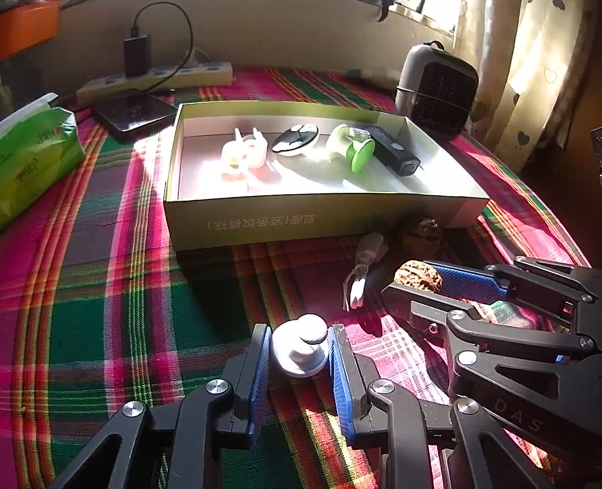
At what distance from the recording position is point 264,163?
0.714ft

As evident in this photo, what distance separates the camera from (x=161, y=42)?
1.232ft

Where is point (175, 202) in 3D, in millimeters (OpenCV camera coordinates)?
(-59, -20, 123)

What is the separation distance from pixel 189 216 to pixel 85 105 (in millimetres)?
370

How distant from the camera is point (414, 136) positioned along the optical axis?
0.274 meters

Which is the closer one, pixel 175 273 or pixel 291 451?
pixel 291 451

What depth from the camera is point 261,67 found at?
480 mm

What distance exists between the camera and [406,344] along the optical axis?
0.136 m

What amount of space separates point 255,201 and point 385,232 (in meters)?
0.093

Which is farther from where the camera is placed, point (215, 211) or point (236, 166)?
point (236, 166)

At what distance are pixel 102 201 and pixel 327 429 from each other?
0.203m

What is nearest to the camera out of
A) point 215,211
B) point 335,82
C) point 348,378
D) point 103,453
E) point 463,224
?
point 103,453

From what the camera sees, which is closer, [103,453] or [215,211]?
[103,453]

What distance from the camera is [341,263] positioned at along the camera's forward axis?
0.165 meters

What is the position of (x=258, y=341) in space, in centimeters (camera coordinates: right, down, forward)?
(-1.6, 3.7, 10.2)

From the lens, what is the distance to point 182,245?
0.145m

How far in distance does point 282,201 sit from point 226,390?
0.312 ft

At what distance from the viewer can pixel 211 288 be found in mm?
139

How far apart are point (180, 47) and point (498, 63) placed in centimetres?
61.5

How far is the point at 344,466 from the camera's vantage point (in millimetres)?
90

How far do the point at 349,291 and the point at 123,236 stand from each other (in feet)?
0.461

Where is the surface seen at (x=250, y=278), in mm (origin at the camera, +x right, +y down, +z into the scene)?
(-27, 18, 147)

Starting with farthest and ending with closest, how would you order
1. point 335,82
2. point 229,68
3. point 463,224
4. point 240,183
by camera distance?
point 335,82, point 229,68, point 463,224, point 240,183
